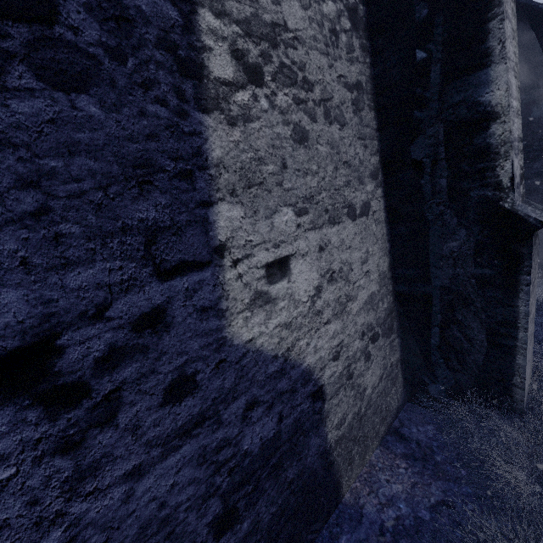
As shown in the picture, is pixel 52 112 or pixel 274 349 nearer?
pixel 52 112

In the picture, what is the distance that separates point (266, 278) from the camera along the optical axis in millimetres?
1872

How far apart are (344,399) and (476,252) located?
185 centimetres

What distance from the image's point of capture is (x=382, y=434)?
3137 millimetres

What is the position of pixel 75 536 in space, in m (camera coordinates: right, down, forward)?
(-0.86, 1.16, 1.19)

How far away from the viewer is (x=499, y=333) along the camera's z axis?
2.60m

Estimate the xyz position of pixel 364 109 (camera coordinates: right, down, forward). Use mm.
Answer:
(895, -1565, 2615)

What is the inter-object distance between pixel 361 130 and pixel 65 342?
280cm

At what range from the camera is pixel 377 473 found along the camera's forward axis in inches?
110

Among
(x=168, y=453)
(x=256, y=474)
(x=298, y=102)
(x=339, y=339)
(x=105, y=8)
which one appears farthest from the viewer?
(x=339, y=339)

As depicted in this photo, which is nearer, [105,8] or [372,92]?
[105,8]

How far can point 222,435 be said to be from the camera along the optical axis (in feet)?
5.51

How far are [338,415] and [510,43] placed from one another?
11.1 ft

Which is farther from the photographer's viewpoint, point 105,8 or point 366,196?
point 366,196

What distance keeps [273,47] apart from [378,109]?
56.5 inches

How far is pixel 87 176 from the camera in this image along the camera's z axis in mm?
1170

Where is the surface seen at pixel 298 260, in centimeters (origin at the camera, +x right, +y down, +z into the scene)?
(20, -8, 208)

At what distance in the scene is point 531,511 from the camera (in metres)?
2.07

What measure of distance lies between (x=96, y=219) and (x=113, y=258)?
0.60 ft

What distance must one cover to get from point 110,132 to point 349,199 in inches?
76.4

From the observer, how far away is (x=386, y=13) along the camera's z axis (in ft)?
8.14

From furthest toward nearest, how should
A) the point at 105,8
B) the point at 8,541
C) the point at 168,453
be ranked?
the point at 168,453, the point at 105,8, the point at 8,541

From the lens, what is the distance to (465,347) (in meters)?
2.86
